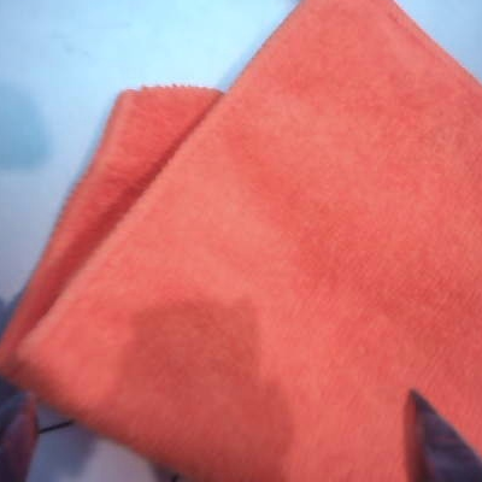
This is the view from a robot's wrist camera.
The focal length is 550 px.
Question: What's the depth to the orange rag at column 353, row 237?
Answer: 17.6 cm

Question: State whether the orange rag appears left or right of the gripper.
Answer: Right

